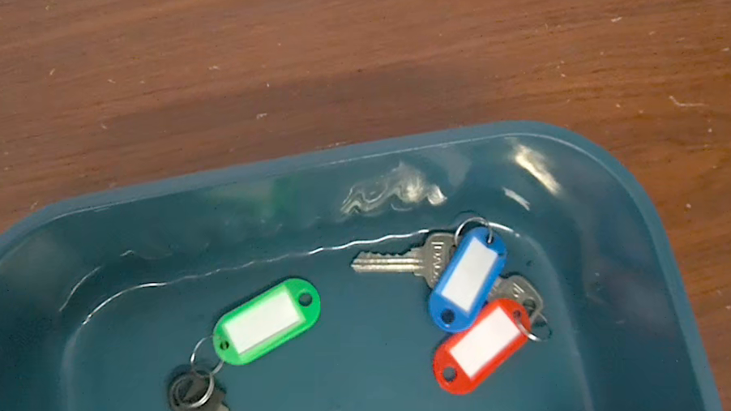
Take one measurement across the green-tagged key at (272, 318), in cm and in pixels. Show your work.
Actual size ≈ 4.9 cm
Edge pixels: (215, 351), (317, 293)
Size in the image = sqrt((317 - 215)^2 + (351 - 293)^2) = 117 px
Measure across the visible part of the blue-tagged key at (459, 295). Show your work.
Actual size ≈ 4.5 cm
Edge pixels: (442, 329), (491, 234)
Size in the image = sqrt((491 - 442)^2 + (329 - 234)^2) = 107 px
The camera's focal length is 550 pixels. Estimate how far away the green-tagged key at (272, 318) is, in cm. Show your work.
Distance from the camera = focal length * actual size / size in the image = 550 * 4.9 / 117 = 23.0 cm
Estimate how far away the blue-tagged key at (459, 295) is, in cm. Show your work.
Distance from the camera = focal length * actual size / size in the image = 550 * 4.5 / 107 = 23.1 cm
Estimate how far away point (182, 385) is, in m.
0.23
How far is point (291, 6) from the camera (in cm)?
28.1
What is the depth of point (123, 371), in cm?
22.8
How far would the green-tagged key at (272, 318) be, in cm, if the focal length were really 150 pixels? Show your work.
Distance from the camera = focal length * actual size / size in the image = 150 * 4.9 / 117 = 6.3 cm
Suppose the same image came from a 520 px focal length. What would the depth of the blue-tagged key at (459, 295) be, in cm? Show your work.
Distance from the camera = focal length * actual size / size in the image = 520 * 4.5 / 107 = 21.9 cm
